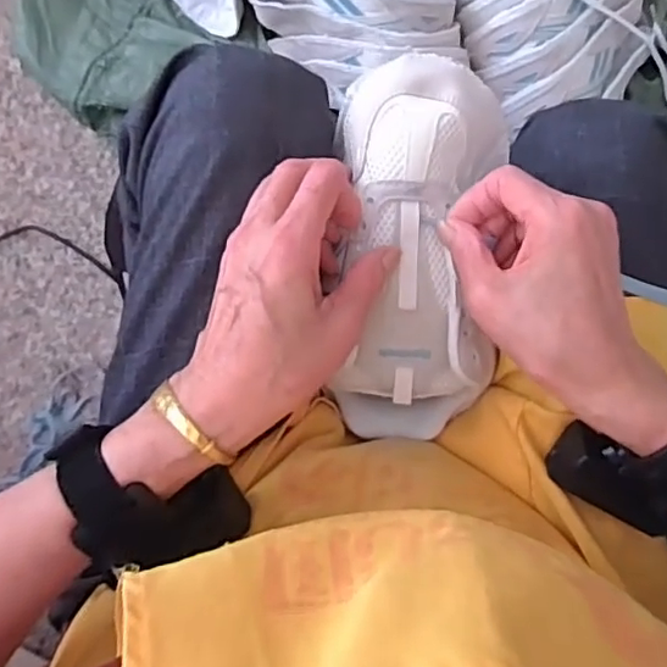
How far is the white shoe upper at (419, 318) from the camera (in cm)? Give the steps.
Endpoints: (424, 53), (414, 438)
Actual span: about 22.3 cm
Span in pixels = sqrt((424 - 414)^2 + (438 - 53)^2) = 385 px
Focal length: about 690 px
Distance from the camera = focal length * actual span / span in pixels = 690 * 22.3 / 385 = 40.0 cm
